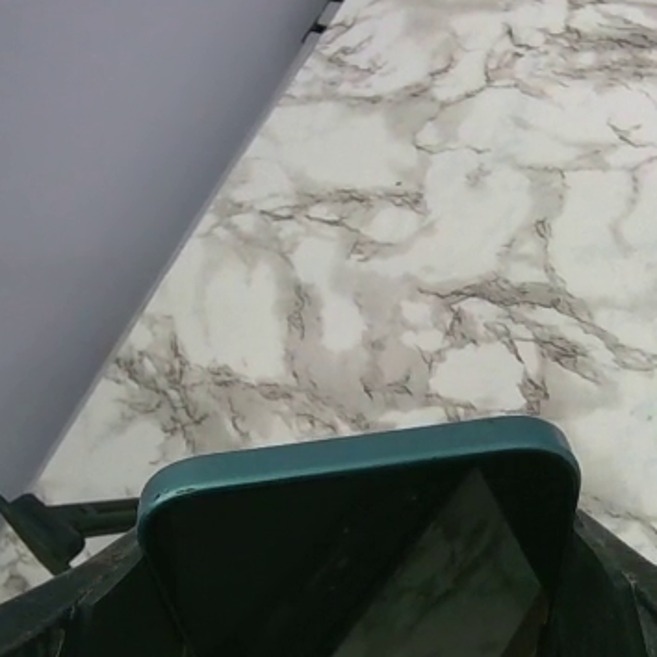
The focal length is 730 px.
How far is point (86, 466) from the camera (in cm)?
51.2
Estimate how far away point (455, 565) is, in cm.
12.5
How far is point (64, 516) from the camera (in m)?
0.366
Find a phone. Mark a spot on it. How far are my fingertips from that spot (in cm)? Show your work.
Where the fingertips would meet: pixel (375, 523), depth: about 14.9 cm
Phone: pixel (353, 581), depth: about 12.4 cm
Forward = object depth - fingertip depth = 12.4 - 14.9 = -2.5 cm
Right of the fingertips: about -0.3 cm
Down from the fingertips: about 0.7 cm
Straight-line distance = sqrt(forward^2 + right^2 + down^2) = sqrt((-2.5)^2 + (-0.3)^2 + 0.7^2) = 2.6 cm
